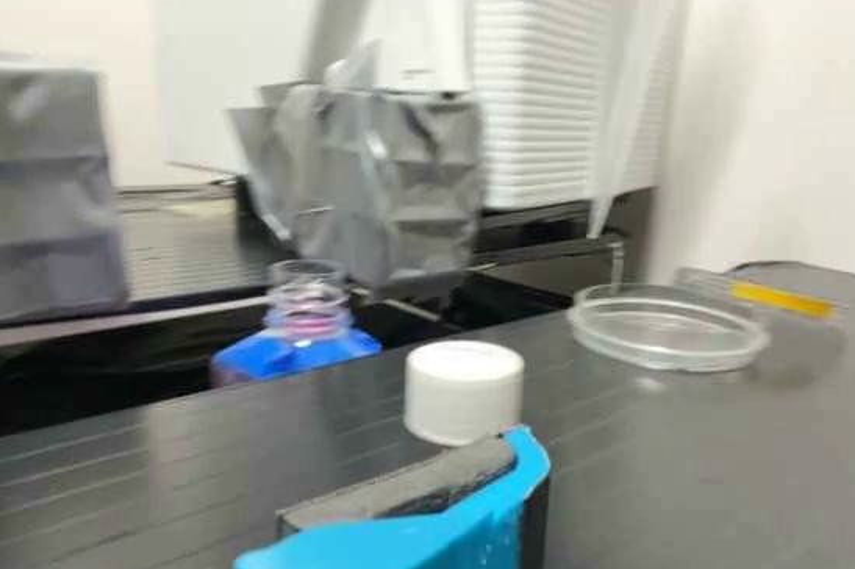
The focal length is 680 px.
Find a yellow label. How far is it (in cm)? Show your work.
Pixel: (746, 289)
Endpoints: (733, 287), (831, 312)
Span in the image = sqrt((831 - 733)^2 + (312 - 287)^2) = 101 px
Actual span: about 5.8 cm
Distance from the camera = focal length * actual span / span in the image = 680 * 5.8 / 101 = 39.0 cm
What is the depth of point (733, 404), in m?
0.283
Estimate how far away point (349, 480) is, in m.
0.210
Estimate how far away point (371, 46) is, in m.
0.455
